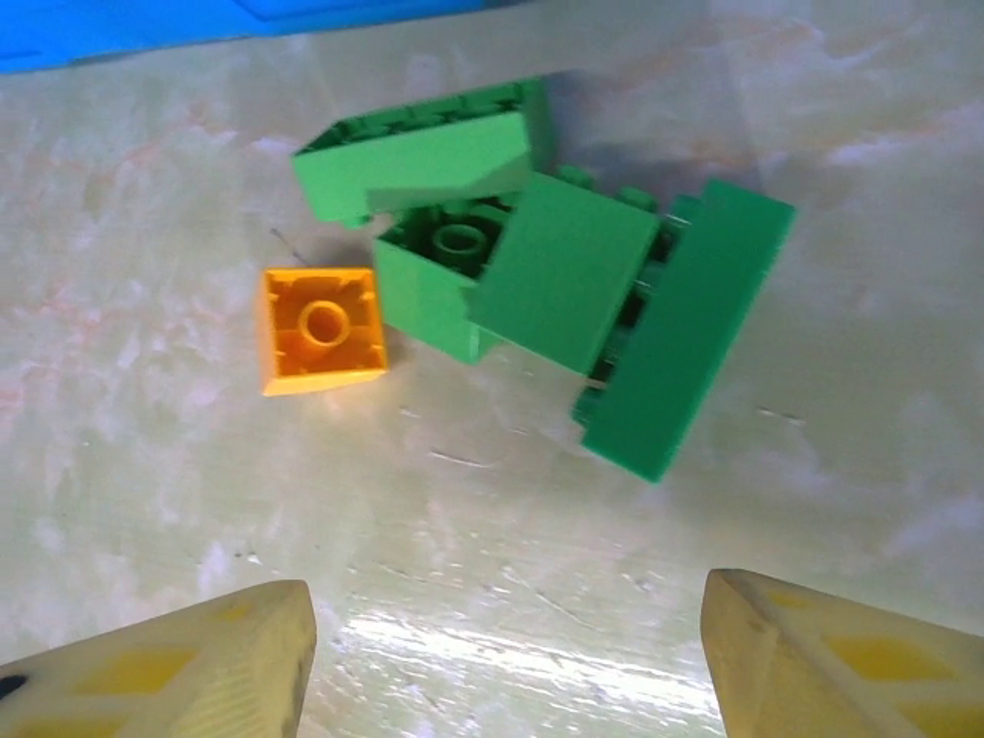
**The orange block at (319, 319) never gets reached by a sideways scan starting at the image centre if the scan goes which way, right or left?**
right

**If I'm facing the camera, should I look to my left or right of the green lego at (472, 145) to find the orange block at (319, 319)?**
right

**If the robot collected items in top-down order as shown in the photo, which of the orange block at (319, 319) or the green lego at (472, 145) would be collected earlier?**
the green lego

